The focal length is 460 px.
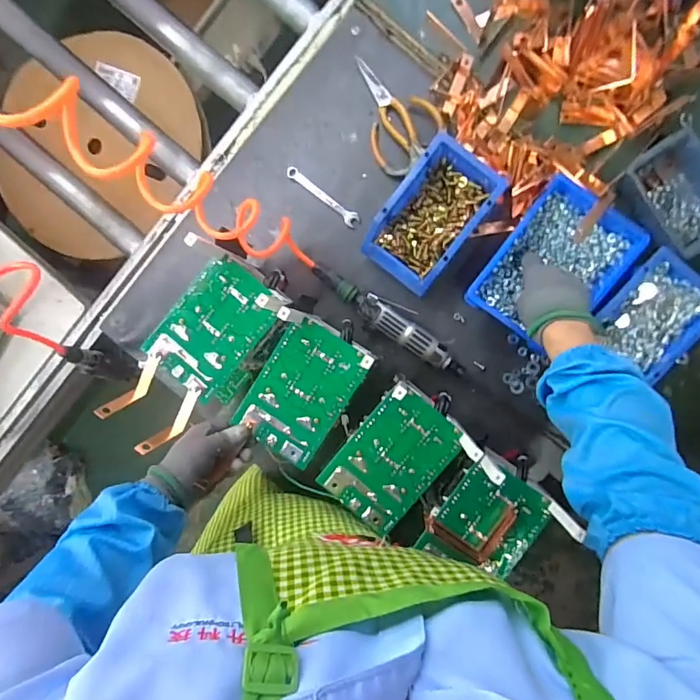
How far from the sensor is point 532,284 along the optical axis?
563 mm

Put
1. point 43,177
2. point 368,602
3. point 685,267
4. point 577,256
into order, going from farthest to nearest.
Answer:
point 43,177
point 577,256
point 685,267
point 368,602

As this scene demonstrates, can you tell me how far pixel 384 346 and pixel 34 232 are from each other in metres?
0.78

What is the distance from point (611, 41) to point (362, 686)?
760mm

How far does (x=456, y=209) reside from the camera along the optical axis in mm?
641

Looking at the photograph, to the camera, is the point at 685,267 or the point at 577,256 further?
the point at 577,256

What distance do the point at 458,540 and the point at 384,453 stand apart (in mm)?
135

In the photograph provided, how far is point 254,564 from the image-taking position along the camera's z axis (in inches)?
12.21

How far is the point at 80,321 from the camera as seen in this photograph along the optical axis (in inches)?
29.11

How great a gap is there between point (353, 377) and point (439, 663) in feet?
1.19

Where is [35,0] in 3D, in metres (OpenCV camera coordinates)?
(-0.803, -0.887, 1.229)

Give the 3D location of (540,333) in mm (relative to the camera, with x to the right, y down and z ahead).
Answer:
(226, -17, 542)

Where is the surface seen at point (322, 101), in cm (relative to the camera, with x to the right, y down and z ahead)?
(-4.1, -36.2, 69.5)

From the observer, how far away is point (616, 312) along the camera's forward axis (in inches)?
23.41

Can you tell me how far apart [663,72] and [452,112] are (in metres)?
0.27

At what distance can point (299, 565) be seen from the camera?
12.15 inches

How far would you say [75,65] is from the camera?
2.530ft

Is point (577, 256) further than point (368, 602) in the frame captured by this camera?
Yes

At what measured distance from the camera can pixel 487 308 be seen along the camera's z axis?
63.1 centimetres

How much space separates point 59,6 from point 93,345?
3.513ft

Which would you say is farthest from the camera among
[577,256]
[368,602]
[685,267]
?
[577,256]

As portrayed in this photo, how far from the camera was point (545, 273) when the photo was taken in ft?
1.80

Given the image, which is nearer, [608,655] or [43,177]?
[608,655]
